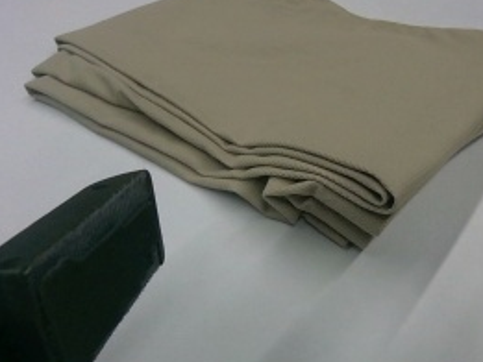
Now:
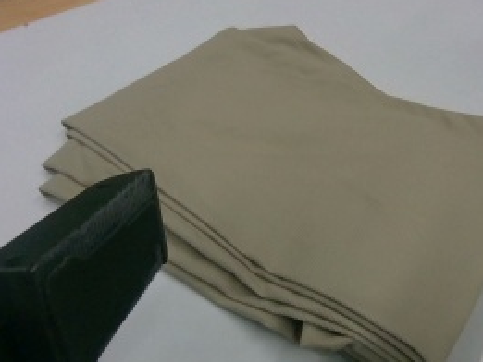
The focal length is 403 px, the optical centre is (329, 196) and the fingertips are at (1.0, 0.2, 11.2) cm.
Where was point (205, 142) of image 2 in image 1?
[192, 54]
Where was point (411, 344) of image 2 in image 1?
[370, 171]
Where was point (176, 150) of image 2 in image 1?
[163, 59]
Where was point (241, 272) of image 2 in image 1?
[213, 148]
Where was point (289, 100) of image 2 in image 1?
[276, 24]
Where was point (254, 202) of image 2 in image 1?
[233, 95]
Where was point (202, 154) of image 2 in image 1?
[188, 62]
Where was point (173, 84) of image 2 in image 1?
[166, 13]
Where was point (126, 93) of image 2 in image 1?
[121, 19]
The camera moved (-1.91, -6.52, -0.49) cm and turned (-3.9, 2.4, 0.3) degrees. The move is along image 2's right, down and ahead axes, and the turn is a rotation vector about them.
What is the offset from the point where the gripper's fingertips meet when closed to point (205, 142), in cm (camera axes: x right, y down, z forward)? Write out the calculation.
Match in image 1: (192, 54)
Lens distortion: small
With the camera's turn undone = (192, 54) rotated by (3.9, -2.4, -0.3) degrees = (168, 21)
Parallax in y = 21 - 142 = -121 px
Pixels from centre = 21 - 196 = -175 px
Depth = (focal length * move down - pixels from centre * move ahead) / parallax = (403 * (-6.52) - (-175) * (-0.49)) / (-121) = (-2627.56 - 85.75) / (-121) = -2713.31 / (-121) = 22.4 cm
Right of the camera = (x - centre x) * depth / focal length = (205 - 329) * 22.4 / 403 = -6.9 cm
Down from the camera = (y - centre y) * depth / focal length = (142 - 196) * 22.4 / 403 = -3.0 cm
Offset = (right, down, depth) - fingertips = (-6.9, -3.0, 22.4) - (1.0, 0.2, 11.2) = (-7.9, -3.2, 11.2) cm
Is that point where the fingertips would close? no
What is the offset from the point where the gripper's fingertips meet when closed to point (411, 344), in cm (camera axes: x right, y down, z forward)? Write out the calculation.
Match in image 1: (370, 171)
Lens distortion: small
With the camera's turn undone = (370, 171) rotated by (3.9, -2.4, -0.3) degrees = (353, 143)
Parallax in y = 143 - 344 = -201 px
Pixels from centre = 143 - 196 = -53 px
Depth = (focal length * move down - pixels from centre * move ahead) / parallax = (403 * (-6.52) - (-53) * (-0.49)) / (-201) = (-2627.56 - 25.97) / (-201) = -2653.53 / (-201) = 13.2 cm
Right of the camera = (x - centre x) * depth / focal length = (411 - 329) * 13.2 / 403 = 2.7 cm
Down from the camera = (y - centre y) * depth / focal length = (344 - 196) * 13.2 / 403 = 4.8 cm
Offset = (right, down, depth) - fingertips = (2.7, 4.8, 13.2) - (1.0, 0.2, 11.2) = (1.7, 4.6, 2.0) cm
Is that point where the fingertips would close? no
